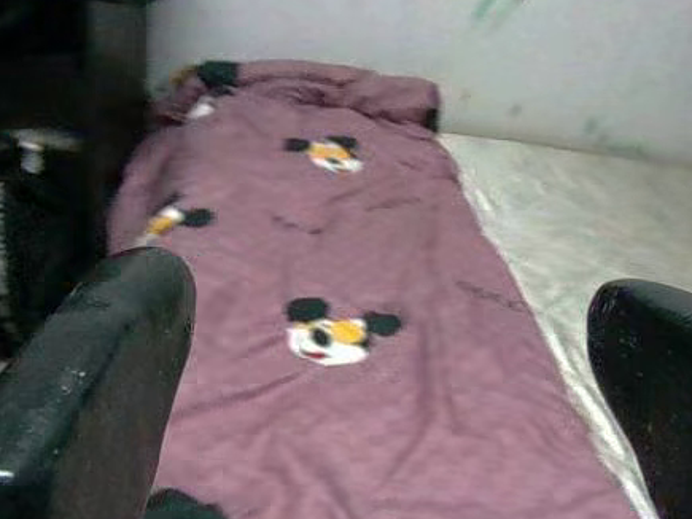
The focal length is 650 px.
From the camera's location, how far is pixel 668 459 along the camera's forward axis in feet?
0.264

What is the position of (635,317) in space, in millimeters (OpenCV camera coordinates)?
(40, 8, 89)

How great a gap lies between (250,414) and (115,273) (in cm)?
53.9

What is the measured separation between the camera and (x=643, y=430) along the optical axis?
8.7 cm

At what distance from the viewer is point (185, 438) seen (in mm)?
569

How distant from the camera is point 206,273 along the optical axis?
784mm

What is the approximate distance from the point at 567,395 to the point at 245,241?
438 millimetres

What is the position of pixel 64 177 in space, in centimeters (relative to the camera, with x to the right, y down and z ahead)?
(-48.0, -13.9, 110.3)

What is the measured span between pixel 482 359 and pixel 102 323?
2.206 ft

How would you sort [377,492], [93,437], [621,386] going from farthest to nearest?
[377,492] > [621,386] > [93,437]

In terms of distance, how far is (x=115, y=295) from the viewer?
0.080 meters

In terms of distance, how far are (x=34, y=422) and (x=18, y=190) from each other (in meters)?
1.161

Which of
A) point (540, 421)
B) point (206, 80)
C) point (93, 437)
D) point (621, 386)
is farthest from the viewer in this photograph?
point (206, 80)

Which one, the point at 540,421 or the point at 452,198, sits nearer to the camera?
the point at 540,421

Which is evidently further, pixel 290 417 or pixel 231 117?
pixel 231 117

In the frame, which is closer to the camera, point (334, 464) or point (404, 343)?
point (334, 464)

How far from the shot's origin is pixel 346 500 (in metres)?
0.536

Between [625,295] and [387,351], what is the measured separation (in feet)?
2.053

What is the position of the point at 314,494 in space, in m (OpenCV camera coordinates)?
(-0.027, 0.194, 0.536)

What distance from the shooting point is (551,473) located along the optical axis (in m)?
0.583

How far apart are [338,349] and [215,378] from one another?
0.138 metres

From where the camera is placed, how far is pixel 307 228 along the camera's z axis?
0.913m

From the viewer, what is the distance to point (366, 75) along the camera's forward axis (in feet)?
4.352
